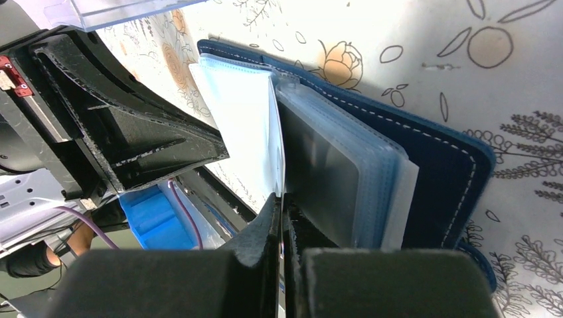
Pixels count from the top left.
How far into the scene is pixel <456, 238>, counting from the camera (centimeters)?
9.4 cm.
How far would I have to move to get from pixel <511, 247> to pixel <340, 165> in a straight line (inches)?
2.2 in.
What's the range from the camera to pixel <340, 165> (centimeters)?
10.6 cm.
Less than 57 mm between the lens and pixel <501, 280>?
No.
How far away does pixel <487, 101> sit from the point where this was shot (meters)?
0.071 m.
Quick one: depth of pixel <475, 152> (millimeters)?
78 mm.
